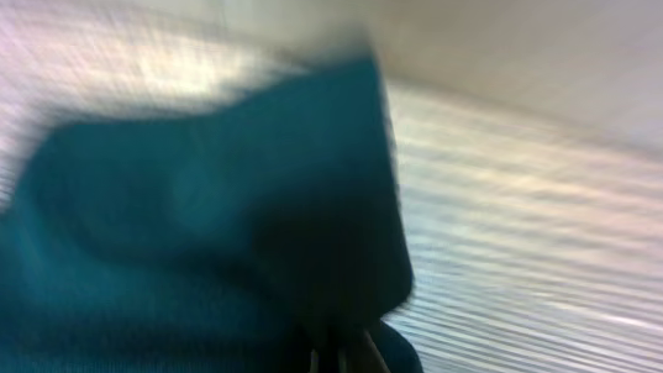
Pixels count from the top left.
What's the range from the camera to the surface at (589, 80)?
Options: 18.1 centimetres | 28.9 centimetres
18.1 centimetres
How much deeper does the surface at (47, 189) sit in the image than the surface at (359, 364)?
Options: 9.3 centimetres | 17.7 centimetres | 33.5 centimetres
9.3 centimetres
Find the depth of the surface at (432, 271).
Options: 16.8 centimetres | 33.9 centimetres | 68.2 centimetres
16.8 centimetres
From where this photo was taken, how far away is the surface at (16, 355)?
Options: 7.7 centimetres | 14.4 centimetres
14.4 centimetres
